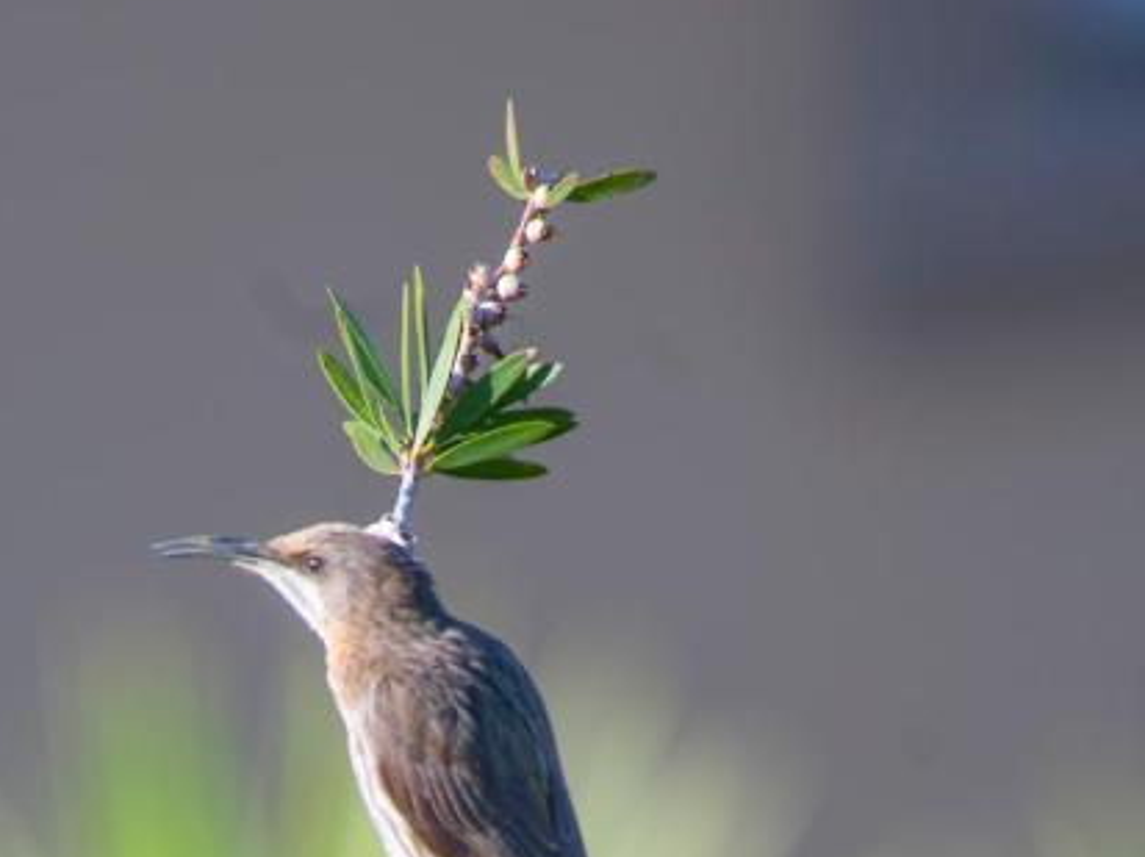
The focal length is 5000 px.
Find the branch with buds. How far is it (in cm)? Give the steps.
Pixel: (467, 353)
Opposite edges: (383, 525), (566, 170)
Size in pixels = sqrt((566 - 383)**2 + (525 - 170)**2) = 399 px
Real size ~ 10.5 cm
Distance = focal length * real size / size in pixels = 5000 * 10.5 / 399 = 131.6 cm
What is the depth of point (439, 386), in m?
1.307
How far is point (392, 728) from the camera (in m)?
1.403
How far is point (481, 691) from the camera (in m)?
1.411
